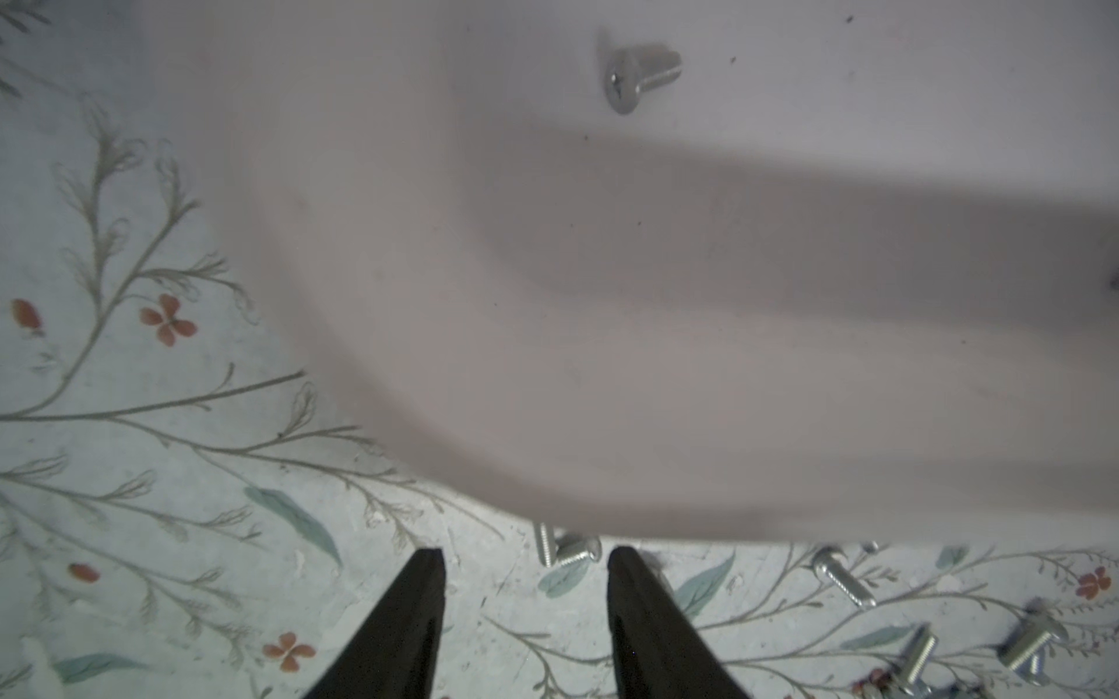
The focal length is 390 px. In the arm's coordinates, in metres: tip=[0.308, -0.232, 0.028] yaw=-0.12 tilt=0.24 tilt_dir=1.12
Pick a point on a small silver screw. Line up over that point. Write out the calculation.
Small silver screw: at (545, 537)
Going straight down, the gripper lands at: (530, 509)
Offset right in the image ≈ 0.005 m
Offset up in the image ≈ -0.009 m
Image right, in the arm's axes = (cos(yaw), sin(yaw)) = (cos(-0.12), sin(-0.12)) = (0.993, -0.120)
Image up, in the arm's axes = (-sin(yaw), cos(yaw)) = (0.120, 0.993)
Move = offset right × image right + offset up × image up = 0.005 × (0.993, -0.120) + (-0.009) × (0.120, 0.993) = (0.004, -0.010) m
Goal = tip + move = (0.308, -0.232) + (0.004, -0.010) = (0.312, -0.242) m
Distance to move = √(0.004² + (-0.010)²) = 0.011 m
Lined up before moving (within 0.02 m)? 0.011 < 0.02, so yes
